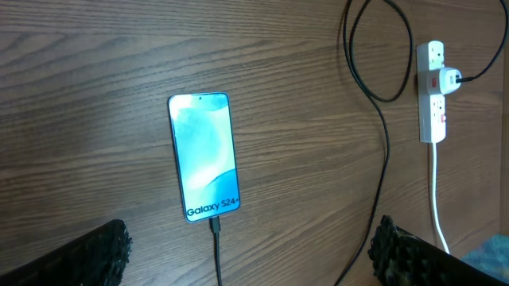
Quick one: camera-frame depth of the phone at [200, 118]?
32 centimeters.
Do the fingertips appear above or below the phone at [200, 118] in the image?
Below.
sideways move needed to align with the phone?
7 centimeters left.
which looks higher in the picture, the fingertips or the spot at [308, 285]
The fingertips.
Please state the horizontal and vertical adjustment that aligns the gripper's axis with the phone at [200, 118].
7 centimeters left, then 4 centimeters down.
